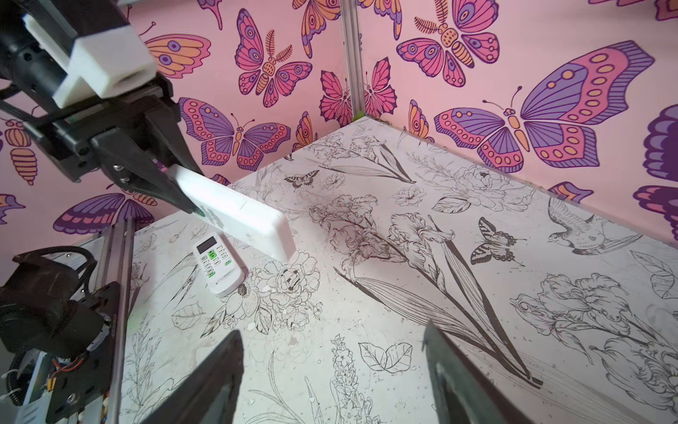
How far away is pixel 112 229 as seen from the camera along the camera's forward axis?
1.956ft

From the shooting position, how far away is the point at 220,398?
0.261 feet

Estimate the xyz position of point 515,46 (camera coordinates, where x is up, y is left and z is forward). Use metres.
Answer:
(0.250, -0.306, 0.400)

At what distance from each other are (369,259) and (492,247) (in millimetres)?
191

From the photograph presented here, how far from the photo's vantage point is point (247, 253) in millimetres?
459

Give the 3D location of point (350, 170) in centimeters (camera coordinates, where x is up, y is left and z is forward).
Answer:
(8.2, -4.3, 58.4)

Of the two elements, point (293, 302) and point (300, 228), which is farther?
point (300, 228)

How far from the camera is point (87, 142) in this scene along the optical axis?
174 millimetres

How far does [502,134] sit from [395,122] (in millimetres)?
303

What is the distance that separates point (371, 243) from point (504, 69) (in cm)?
37.7

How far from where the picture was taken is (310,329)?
1.105 feet

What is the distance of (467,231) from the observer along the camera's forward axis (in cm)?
39.9

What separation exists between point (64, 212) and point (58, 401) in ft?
1.333

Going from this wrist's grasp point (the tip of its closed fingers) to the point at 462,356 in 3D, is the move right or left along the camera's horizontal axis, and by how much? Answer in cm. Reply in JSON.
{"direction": "right", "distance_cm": 4.2}

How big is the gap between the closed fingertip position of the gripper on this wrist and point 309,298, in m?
0.290

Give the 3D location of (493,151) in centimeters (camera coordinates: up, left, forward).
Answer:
(10.9, -34.2, 50.7)

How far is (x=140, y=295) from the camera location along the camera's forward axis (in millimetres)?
437

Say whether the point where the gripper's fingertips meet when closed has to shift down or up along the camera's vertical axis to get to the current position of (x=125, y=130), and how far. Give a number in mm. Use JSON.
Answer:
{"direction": "up", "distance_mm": 107}

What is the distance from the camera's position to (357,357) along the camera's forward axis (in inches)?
11.82

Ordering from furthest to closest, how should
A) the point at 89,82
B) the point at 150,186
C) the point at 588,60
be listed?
the point at 588,60
the point at 150,186
the point at 89,82

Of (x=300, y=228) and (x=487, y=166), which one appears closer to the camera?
(x=300, y=228)

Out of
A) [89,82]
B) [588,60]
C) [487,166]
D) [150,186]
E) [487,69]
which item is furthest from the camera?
[487,166]

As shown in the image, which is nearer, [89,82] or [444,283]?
[89,82]

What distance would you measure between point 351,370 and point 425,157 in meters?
0.447

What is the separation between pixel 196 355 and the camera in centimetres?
34.1

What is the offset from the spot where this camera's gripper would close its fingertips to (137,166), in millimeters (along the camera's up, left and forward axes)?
(79, 152, 93)

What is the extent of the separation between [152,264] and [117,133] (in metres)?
0.404
